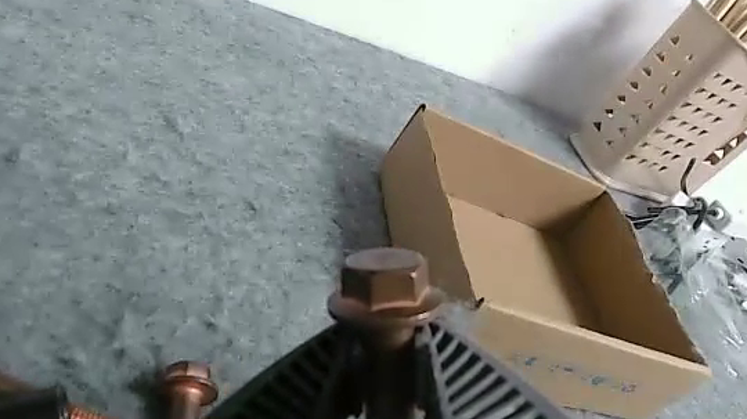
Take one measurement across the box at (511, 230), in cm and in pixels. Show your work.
Physical size ~ 20.5 cm
Opposite edges: (414, 114), (660, 408)
Size in the image = sqrt((660 - 414)**2 + (408 - 114)**2) = 383 px
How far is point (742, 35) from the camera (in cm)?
56.1
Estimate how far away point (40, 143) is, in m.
0.254
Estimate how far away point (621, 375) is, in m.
0.299
